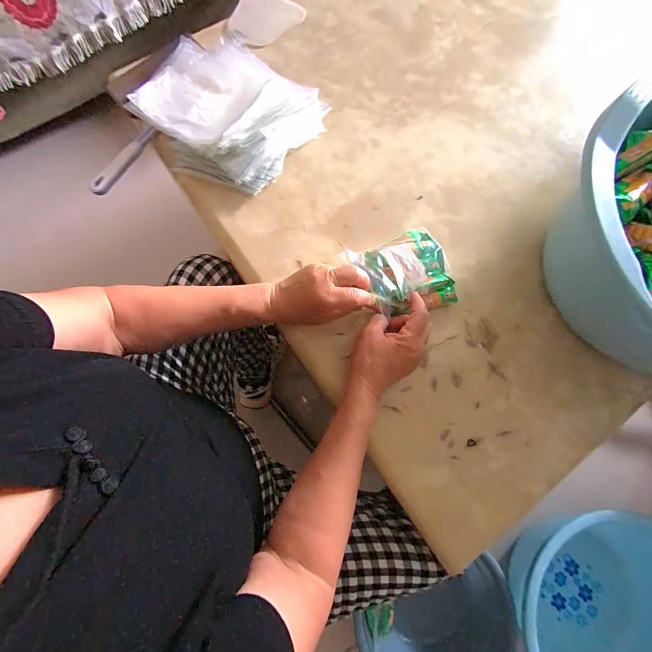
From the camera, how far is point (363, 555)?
0.398 meters

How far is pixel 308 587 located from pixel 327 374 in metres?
0.220

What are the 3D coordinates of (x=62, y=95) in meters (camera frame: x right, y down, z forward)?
(-0.805, -0.703, 0.931)

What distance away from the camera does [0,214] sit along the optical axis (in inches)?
40.04

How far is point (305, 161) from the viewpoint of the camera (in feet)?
1.533

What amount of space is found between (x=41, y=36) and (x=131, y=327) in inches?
37.08

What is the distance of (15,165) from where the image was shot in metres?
0.982

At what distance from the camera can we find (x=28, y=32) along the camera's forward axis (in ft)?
2.375

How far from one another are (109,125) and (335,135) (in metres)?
0.993

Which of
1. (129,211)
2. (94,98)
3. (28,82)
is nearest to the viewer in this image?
(28,82)

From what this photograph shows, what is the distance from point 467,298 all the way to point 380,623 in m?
0.790

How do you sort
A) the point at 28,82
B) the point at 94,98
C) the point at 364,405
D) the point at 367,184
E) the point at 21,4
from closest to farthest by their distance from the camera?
the point at 364,405
the point at 367,184
the point at 21,4
the point at 28,82
the point at 94,98

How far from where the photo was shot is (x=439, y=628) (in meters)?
0.727

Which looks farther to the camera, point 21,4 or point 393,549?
point 21,4

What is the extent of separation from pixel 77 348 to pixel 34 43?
97.6 centimetres

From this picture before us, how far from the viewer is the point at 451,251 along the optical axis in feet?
1.450

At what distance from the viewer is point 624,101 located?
0.975 ft

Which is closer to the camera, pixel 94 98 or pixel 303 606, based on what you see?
pixel 303 606

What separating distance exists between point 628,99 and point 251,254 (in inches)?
17.36

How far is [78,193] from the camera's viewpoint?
107.7 centimetres

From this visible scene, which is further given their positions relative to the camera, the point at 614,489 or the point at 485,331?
the point at 614,489

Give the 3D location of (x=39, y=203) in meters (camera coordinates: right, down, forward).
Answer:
(-0.987, -0.423, 1.051)

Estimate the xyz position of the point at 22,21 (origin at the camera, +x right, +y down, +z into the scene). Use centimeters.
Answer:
(-70.4, -70.6, 70.8)
